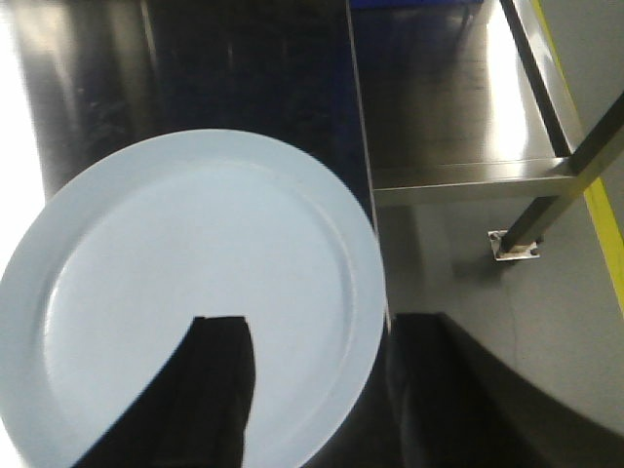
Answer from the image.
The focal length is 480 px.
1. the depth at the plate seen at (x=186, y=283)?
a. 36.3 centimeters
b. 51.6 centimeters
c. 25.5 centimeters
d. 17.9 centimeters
c.
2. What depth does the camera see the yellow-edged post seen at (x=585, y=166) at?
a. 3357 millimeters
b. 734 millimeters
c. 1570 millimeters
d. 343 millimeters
b.
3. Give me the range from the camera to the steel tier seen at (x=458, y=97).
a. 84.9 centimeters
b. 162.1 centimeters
a.
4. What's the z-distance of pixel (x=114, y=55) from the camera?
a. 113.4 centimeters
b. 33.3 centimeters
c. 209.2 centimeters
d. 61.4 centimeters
b.
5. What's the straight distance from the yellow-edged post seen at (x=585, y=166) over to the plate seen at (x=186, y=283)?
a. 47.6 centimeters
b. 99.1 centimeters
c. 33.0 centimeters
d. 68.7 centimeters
d.
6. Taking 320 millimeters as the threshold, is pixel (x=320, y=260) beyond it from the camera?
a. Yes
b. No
b.
